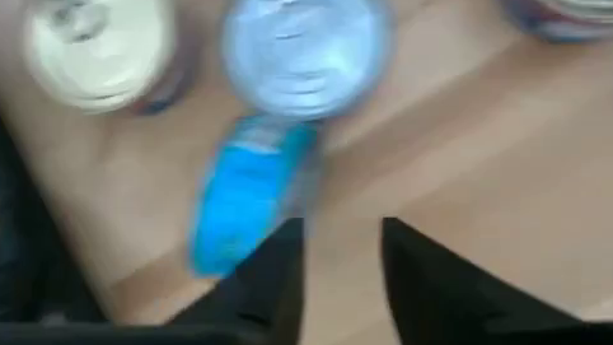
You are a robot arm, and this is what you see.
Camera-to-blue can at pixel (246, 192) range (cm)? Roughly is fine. 16 cm
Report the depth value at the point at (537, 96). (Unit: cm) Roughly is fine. 22 cm
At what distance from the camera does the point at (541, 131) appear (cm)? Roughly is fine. 22 cm
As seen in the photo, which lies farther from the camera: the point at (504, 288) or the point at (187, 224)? The point at (187, 224)
